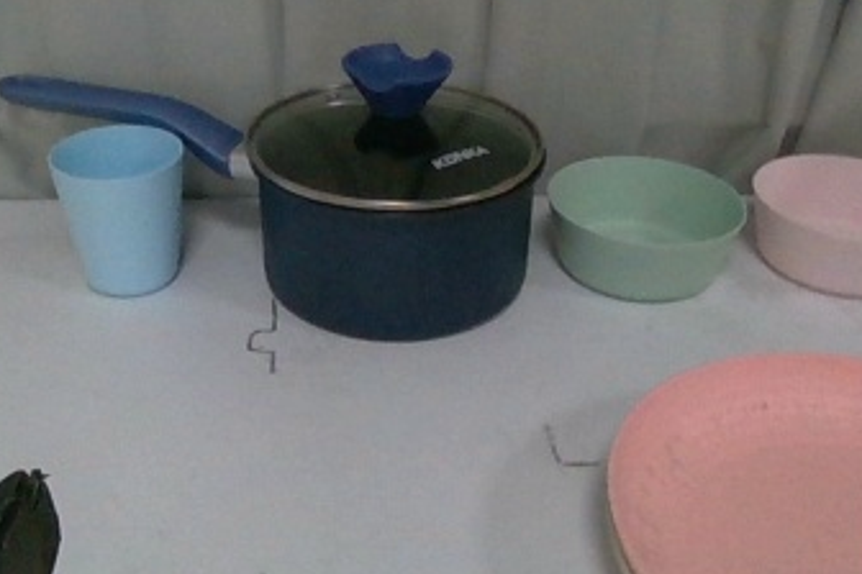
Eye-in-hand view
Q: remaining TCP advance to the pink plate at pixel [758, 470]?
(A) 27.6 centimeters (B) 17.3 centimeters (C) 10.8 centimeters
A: A
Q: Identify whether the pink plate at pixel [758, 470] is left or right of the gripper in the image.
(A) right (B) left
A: A
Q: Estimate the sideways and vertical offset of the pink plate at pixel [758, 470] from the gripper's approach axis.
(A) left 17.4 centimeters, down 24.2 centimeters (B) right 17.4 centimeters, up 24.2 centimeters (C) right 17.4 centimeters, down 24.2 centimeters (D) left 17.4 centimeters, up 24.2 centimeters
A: C
